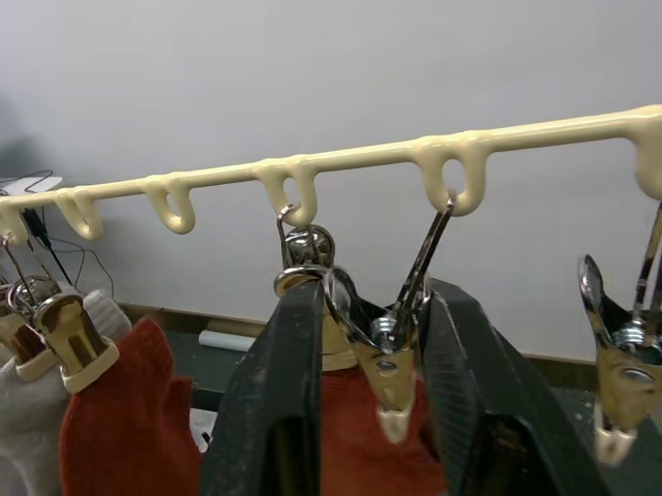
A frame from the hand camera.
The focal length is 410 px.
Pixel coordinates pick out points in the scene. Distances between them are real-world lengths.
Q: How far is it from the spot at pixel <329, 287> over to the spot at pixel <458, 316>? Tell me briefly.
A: Somewhere around 3.5 centimetres.
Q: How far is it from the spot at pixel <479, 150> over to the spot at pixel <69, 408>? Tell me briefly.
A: Somewhere around 18.6 centimetres.
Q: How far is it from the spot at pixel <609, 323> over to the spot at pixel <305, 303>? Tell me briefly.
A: Somewhere around 8.6 centimetres.
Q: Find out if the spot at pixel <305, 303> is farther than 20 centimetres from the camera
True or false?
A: false
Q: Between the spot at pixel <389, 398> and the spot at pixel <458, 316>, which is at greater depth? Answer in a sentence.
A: The spot at pixel <389, 398> is further.
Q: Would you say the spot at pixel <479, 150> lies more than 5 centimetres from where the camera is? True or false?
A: true
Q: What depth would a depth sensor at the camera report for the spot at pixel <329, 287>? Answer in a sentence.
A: The spot at pixel <329, 287> sits about 10.2 centimetres away.
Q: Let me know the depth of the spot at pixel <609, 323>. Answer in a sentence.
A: It's about 10.9 centimetres away.
